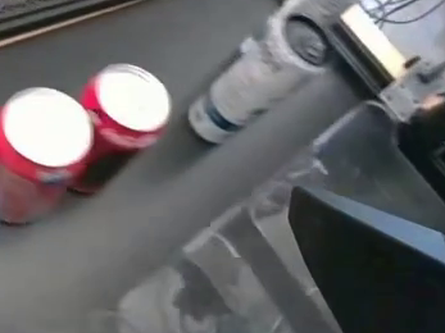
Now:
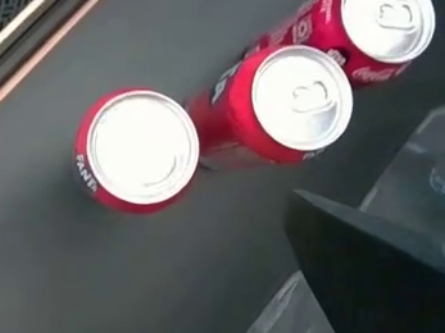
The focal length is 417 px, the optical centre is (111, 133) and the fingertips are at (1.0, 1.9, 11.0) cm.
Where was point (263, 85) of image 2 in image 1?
[12, 111]
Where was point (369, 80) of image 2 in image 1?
[115, 142]
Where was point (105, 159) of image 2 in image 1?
out of view
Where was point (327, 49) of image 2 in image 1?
[88, 108]
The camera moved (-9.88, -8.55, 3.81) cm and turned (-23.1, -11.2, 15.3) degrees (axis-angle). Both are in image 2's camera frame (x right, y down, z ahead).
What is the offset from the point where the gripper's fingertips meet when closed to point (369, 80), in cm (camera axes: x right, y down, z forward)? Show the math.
In image 1: (115, 142)
Lens distortion: small
Without the rotation = (115, 142) rotated by (23.1, 11.2, -15.3) degrees = (180, -48)
Shift in x = 180 - 369 = -189 px
Pixels from centre = 180 - 111 = 69 px
Depth = (focal length * move right - pixels from centre * move ahead) / shift = (417 * (-9.88) - 69 * 3.81) / (-189) = (-4119.96 - 262.89) / (-189) = -4382.85 / (-189) = 23.2 cm
Right of the camera ≈ 14.5 cm
Down from the camera ≈ -3.0 cm
Offset = (right, down, depth) - fingertips = (14.5, -3.0, 23.2) - (1.0, 1.9, 11.0) = (13.5, -4.9, 12.2) cm
Is that point where the fingertips would close? no
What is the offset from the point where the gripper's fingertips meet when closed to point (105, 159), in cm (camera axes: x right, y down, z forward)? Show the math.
In image 1: out of view, so can't triangulate
Depth ≈ 19.4 cm
Right of the camera = (x - centre x) * depth / focal length = (105 - 111) * 19.4 / 417 = -0.3 cm
Down from the camera = (y - centre y) * depth / focal length = (159 - 133) * 19.4 / 417 = 1.2 cm
Offset = (right, down, depth) - fingertips = (-0.3, 1.2, 19.4) - (1.0, 1.9, 11.0) = (-1.3, -0.7, 8.4) cm
Is that point where the fingertips would close? no
